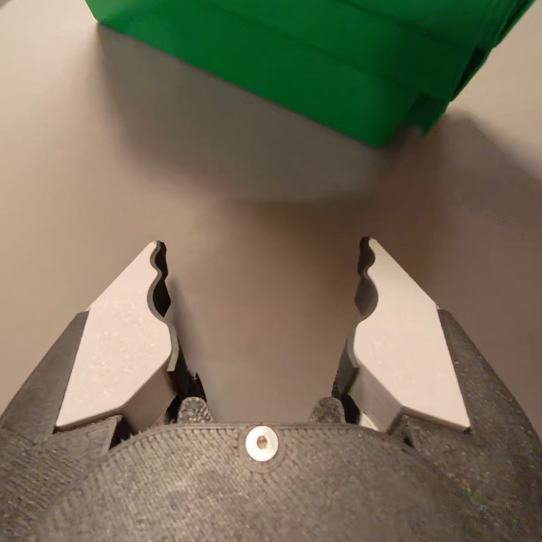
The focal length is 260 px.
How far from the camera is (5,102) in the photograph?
0.184 metres

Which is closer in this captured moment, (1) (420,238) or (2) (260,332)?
(2) (260,332)

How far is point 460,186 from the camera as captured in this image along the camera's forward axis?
0.641ft

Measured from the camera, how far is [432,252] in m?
0.177

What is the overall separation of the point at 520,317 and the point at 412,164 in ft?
0.395

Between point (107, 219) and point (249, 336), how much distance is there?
0.117 m

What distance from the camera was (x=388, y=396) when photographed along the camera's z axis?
2.52 inches

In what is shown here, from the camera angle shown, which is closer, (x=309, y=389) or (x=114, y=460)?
(x=114, y=460)

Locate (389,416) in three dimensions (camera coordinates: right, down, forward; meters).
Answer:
(0.027, 0.034, 0.063)

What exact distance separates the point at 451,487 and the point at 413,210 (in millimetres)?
173

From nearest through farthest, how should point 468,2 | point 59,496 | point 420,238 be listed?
point 59,496, point 468,2, point 420,238

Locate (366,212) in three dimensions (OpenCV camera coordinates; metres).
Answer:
(0.065, -0.040, 0.182)

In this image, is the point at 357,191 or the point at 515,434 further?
the point at 357,191

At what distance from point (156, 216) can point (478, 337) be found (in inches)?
8.27

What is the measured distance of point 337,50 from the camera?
0.488ft

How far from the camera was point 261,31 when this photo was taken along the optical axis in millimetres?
159

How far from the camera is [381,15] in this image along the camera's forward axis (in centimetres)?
12.6

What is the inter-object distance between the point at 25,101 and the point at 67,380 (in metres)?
0.237

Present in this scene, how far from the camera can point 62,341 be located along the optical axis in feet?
0.242

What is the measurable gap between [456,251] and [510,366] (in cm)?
7.2

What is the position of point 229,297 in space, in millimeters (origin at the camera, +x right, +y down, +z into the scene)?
(-25, 16, 156)

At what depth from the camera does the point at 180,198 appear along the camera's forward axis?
17.3 centimetres

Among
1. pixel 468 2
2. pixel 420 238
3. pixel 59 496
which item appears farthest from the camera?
pixel 420 238
